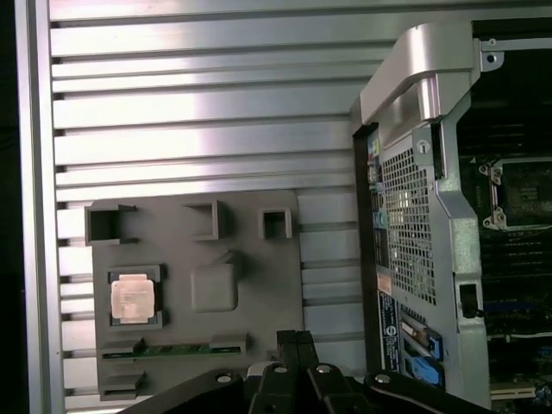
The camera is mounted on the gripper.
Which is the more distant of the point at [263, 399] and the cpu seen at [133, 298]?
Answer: cpu seen at [133, 298]
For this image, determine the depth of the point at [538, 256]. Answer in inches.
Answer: 13.8
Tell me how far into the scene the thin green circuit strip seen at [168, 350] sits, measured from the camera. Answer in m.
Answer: 0.345
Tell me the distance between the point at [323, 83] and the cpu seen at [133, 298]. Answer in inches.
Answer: 11.9
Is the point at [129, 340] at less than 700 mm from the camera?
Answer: yes
